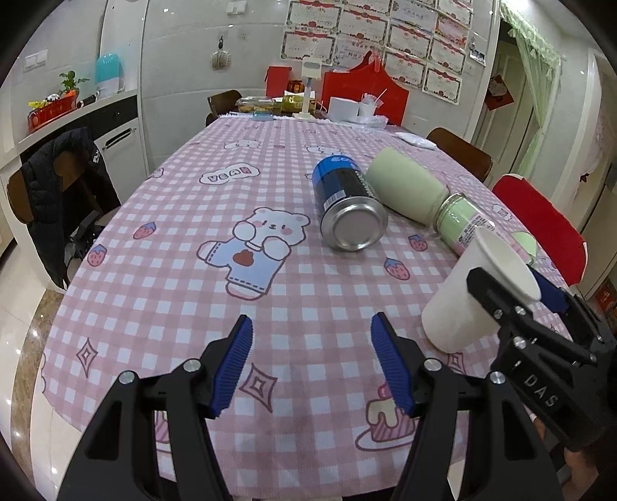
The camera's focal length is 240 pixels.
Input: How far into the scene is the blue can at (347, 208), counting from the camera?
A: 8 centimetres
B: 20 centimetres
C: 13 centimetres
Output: B
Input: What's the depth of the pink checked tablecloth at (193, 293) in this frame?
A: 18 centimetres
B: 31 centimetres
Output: A
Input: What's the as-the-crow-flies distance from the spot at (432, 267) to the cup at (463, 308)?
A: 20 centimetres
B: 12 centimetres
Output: B
